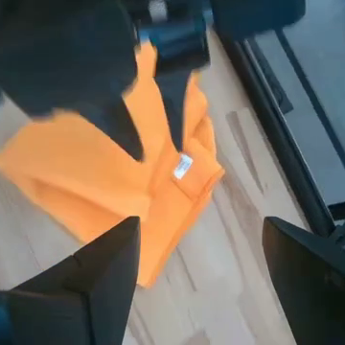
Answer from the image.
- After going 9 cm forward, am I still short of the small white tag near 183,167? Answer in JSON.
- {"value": true}
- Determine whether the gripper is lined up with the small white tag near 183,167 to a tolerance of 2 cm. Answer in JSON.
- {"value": false}
